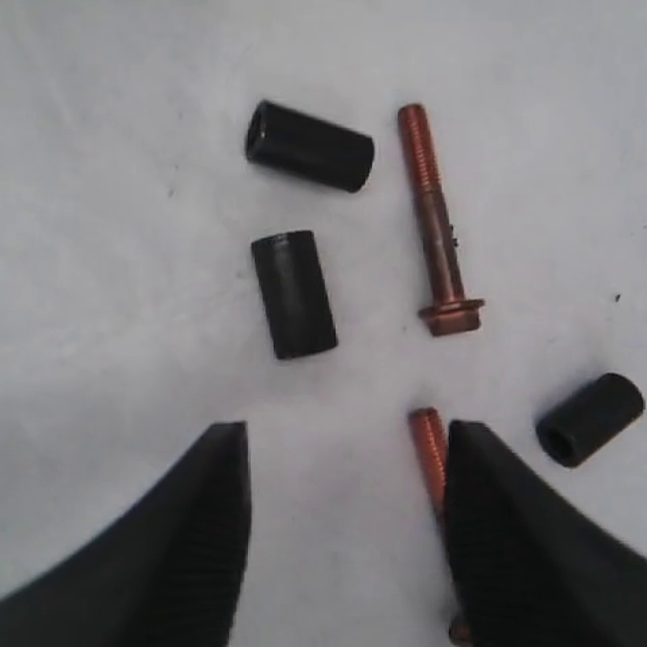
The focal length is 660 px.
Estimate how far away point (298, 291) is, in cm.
17.1
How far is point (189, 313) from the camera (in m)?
0.17
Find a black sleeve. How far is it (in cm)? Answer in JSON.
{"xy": [294, 294], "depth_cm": 17.0}
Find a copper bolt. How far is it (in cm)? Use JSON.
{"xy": [441, 223], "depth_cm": 19.4}
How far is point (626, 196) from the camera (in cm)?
23.7
